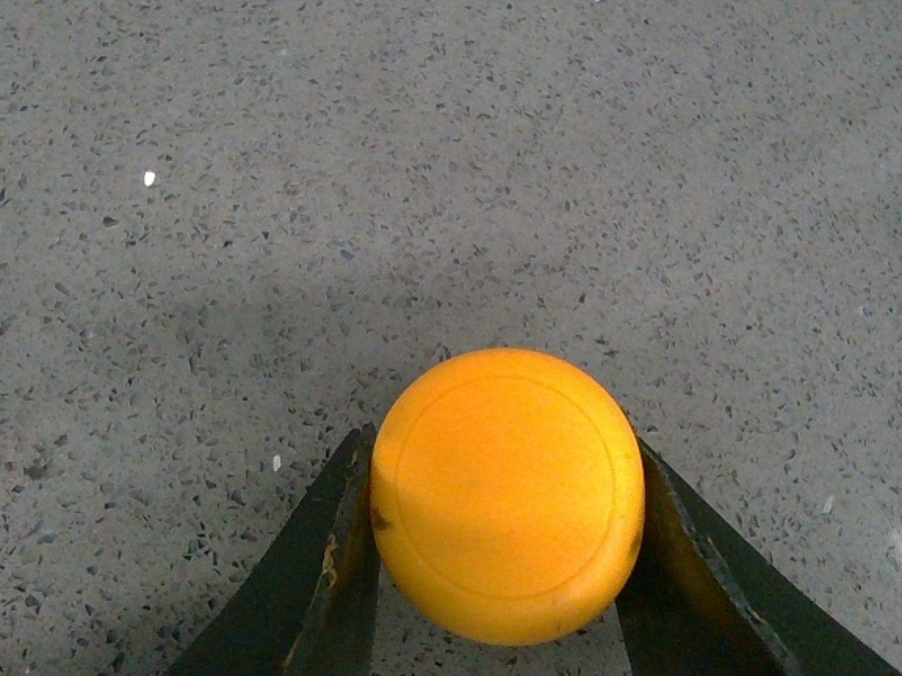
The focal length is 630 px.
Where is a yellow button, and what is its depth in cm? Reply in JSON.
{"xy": [506, 492], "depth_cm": 8.0}
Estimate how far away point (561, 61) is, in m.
0.221
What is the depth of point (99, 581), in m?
0.132
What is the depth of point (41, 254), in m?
0.157
